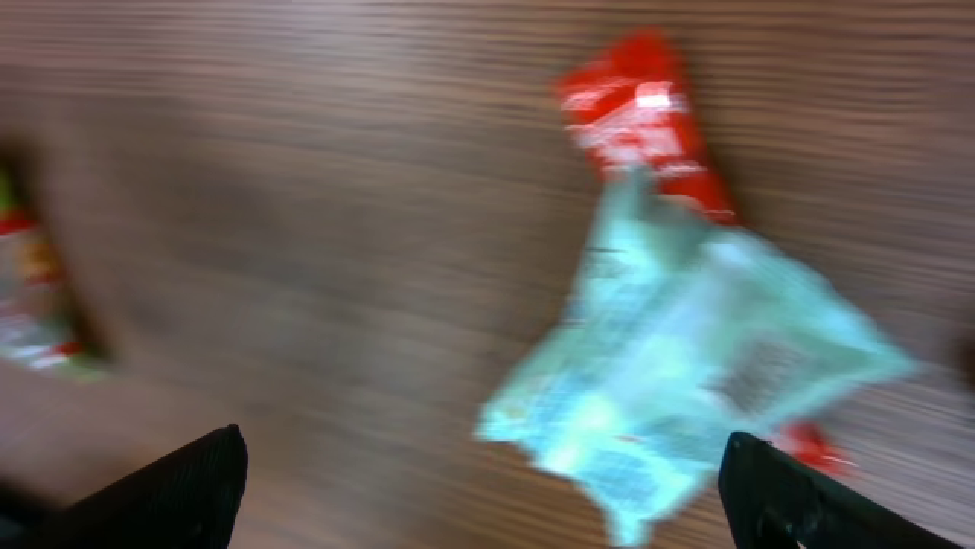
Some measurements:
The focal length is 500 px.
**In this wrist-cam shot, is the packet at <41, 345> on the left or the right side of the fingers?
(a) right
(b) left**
b

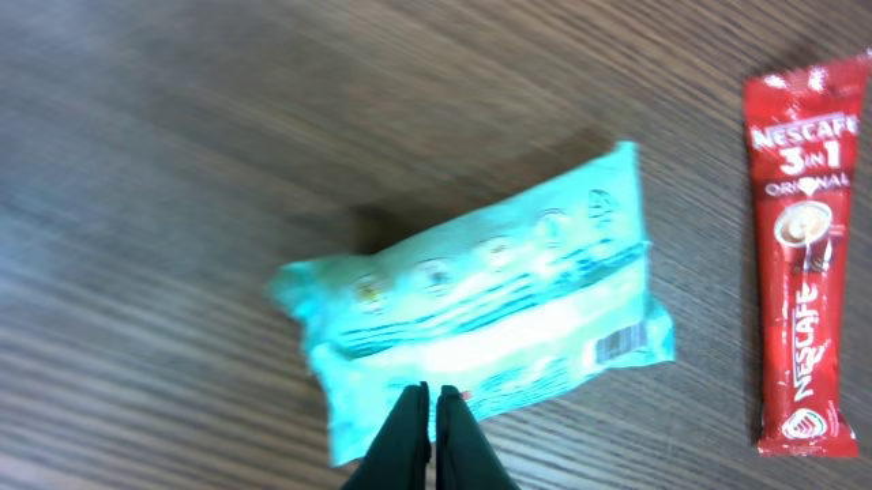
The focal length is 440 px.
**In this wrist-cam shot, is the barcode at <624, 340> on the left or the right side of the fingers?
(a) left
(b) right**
b

